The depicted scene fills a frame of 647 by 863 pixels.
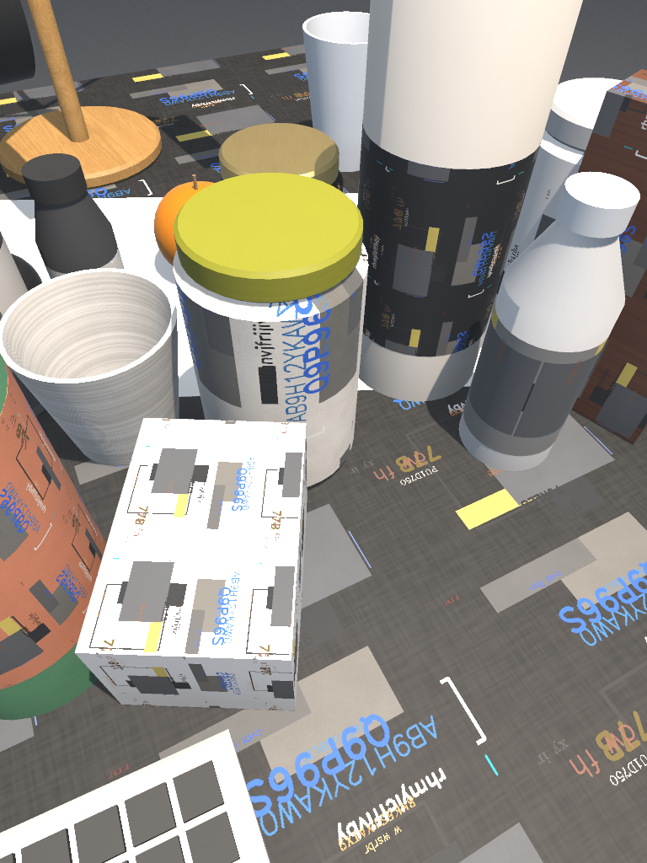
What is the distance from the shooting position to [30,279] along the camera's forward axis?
398 mm

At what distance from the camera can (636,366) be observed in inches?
13.09

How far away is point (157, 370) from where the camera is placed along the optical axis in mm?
300

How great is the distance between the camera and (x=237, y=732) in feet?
0.85

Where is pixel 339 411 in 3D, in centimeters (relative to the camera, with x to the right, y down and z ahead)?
(0.8, -1.0, 30.3)

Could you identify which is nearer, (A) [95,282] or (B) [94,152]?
(A) [95,282]

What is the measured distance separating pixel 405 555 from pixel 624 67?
9.388 ft

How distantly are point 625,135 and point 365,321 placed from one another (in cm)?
15.9

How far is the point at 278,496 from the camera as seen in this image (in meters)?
0.26

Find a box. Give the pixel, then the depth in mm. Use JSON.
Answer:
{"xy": [204, 568], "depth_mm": 234}

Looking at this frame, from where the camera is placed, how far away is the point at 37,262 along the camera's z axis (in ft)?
1.56

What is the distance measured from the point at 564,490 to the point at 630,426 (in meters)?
0.06

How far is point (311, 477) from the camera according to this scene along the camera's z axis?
0.33 metres

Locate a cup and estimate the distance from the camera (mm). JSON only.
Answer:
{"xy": [338, 79], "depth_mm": 504}

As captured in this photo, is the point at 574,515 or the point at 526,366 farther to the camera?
the point at 574,515

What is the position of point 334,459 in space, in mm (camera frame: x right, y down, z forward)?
(6, 16, 331)

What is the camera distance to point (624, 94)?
262 mm

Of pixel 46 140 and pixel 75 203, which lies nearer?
pixel 75 203
